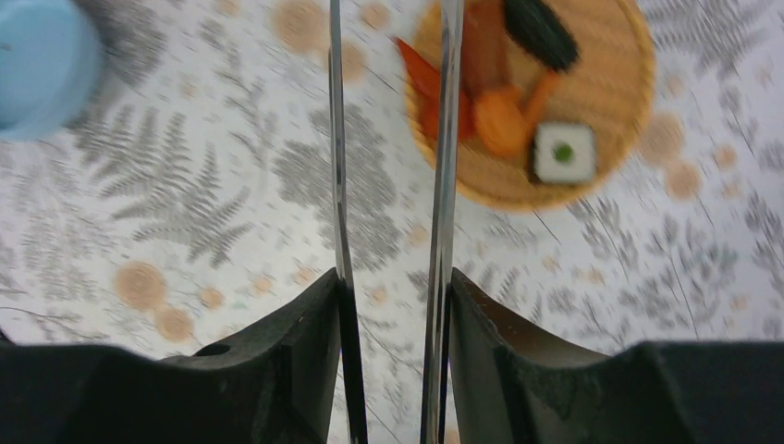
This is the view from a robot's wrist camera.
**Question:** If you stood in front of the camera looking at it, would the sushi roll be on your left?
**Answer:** Yes

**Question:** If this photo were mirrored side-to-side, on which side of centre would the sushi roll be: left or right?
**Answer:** Left

